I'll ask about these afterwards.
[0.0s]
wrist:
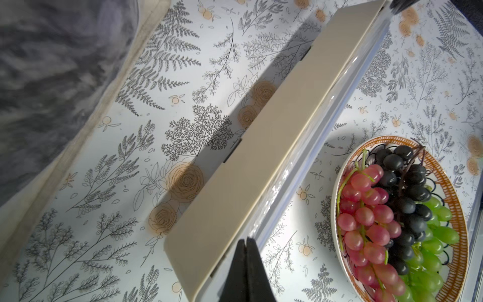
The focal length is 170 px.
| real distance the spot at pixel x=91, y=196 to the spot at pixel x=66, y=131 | 10 cm. |
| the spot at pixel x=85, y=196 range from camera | 17 cm. |
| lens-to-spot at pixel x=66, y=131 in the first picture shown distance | 10 cm. |
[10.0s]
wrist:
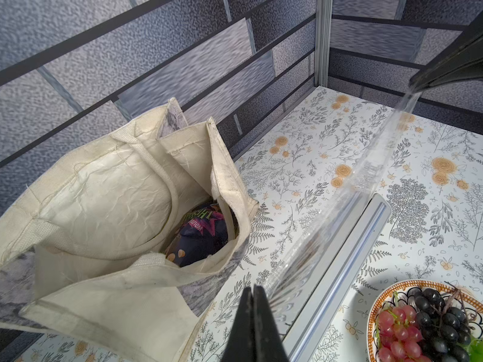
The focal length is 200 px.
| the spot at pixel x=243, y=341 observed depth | 6 cm. |
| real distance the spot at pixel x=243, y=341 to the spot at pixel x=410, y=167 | 59 cm. |
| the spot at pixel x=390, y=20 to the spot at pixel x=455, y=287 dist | 61 cm. |
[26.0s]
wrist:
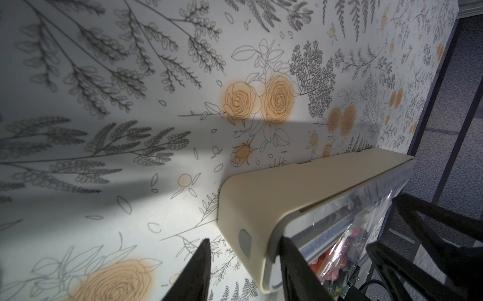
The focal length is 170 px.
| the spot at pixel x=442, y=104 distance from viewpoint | 53 cm. |
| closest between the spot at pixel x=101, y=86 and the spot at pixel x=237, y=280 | The spot at pixel x=101, y=86. |
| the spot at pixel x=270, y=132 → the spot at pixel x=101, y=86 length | 12 cm. |
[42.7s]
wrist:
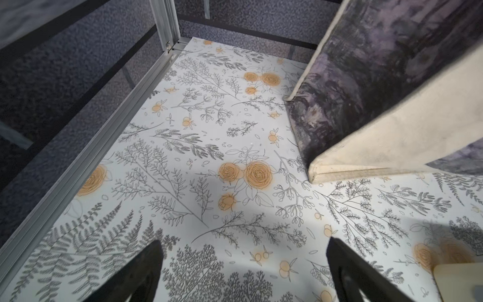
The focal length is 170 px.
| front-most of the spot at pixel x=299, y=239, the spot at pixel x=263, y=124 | The spot at pixel x=299, y=239. |
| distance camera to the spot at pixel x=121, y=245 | 18 cm. |
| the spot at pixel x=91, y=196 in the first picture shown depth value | 17 cm. |
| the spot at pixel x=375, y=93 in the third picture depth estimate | 27 cm. |
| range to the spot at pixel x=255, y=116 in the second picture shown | 65 cm. |
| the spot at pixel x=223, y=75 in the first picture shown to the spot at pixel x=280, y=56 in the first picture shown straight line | 9 cm. |
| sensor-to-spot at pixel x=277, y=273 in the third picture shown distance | 10 cm. |
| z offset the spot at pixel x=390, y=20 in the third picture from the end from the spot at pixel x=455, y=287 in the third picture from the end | 23 cm. |
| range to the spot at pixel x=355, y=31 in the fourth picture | 19 cm. |
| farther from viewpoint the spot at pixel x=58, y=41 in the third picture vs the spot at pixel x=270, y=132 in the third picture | The spot at pixel x=270, y=132 in the third picture. |
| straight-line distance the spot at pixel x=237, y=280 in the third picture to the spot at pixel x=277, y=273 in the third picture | 10 cm. |
